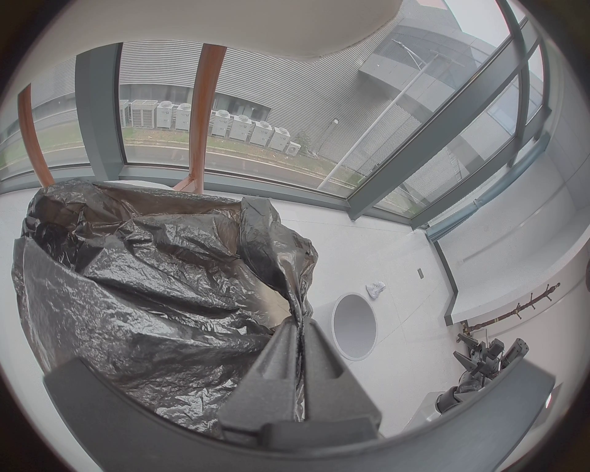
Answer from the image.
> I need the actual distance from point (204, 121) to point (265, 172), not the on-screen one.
~58.9 cm
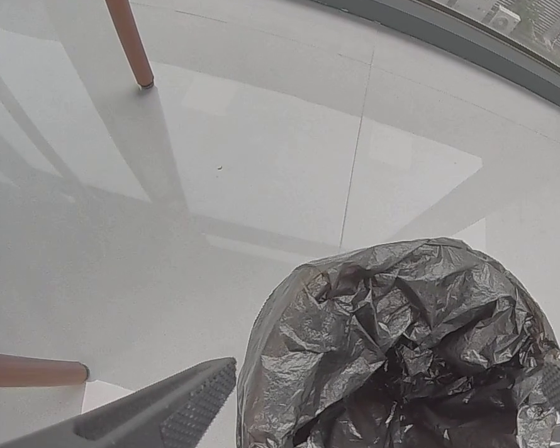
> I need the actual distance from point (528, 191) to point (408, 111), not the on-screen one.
~28.4 cm
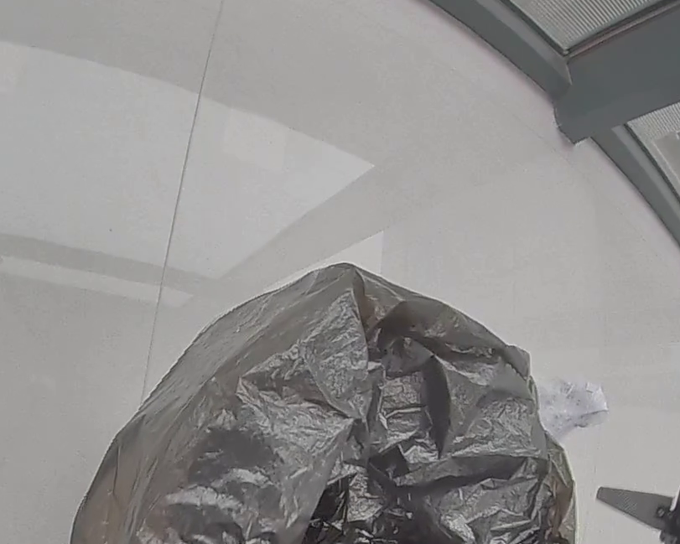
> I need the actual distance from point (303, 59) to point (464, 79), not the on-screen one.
~29.3 cm
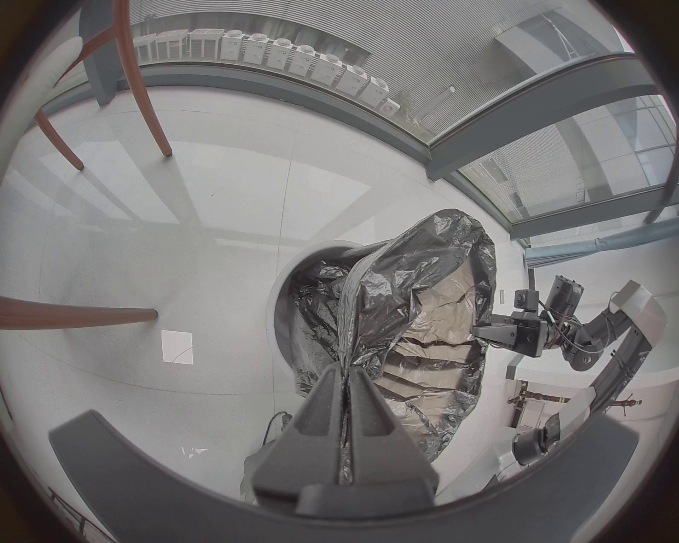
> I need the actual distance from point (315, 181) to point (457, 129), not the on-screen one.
~68.2 cm
